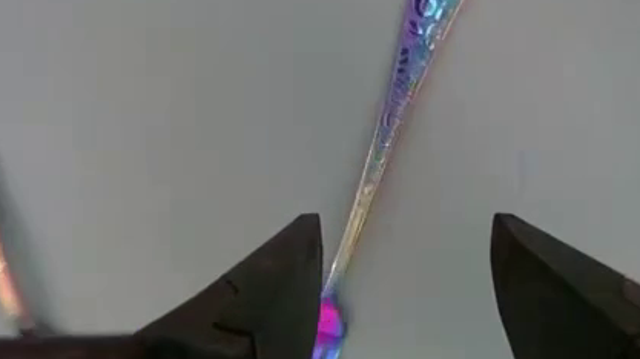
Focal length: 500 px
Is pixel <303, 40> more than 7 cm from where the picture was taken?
Yes.
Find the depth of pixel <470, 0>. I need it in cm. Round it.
16
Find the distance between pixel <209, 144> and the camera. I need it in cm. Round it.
18
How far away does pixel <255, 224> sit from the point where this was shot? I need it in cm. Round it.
19
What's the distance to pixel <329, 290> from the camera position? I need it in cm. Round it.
8
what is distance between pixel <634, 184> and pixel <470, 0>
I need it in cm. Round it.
9
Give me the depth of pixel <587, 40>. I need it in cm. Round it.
16
